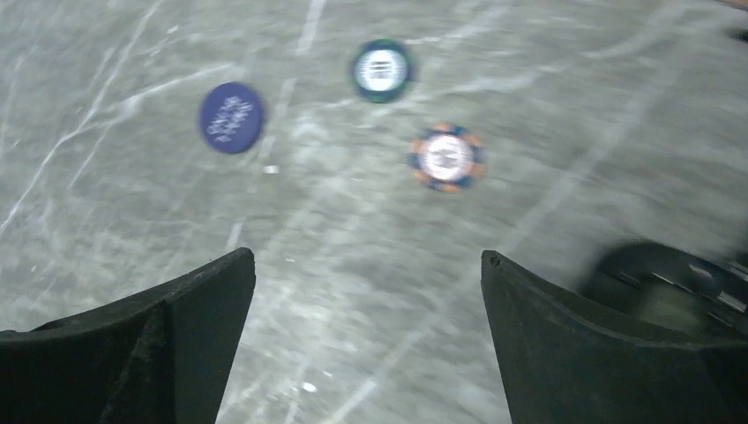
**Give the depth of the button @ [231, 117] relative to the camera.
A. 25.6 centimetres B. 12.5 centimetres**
A.

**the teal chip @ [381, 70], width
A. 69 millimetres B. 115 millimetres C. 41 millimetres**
C.

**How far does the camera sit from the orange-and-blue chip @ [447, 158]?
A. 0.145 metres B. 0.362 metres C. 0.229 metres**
C.

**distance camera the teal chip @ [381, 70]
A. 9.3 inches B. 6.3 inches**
A.

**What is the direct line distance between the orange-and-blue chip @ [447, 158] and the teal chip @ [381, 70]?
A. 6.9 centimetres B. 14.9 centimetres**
A.

